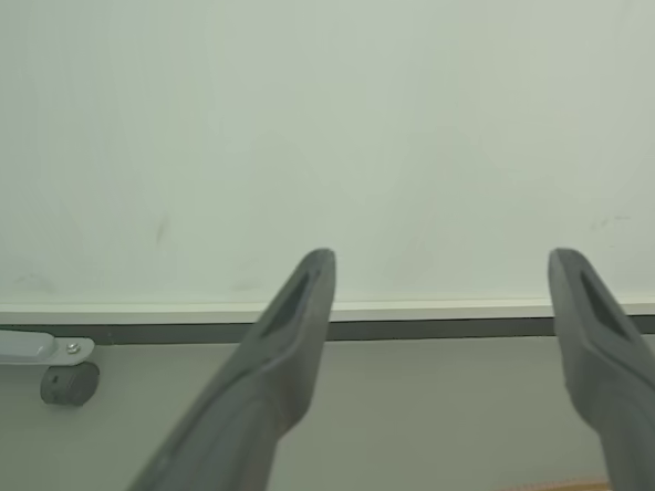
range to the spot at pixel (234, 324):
0.766 m
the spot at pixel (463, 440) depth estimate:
0.628 m
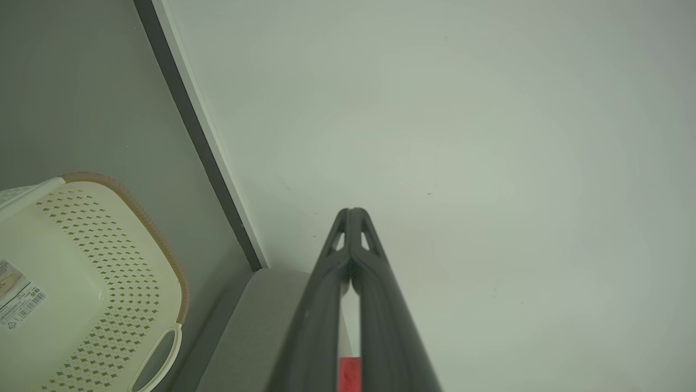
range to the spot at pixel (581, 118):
0.479 m
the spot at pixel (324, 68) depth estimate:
0.524 m
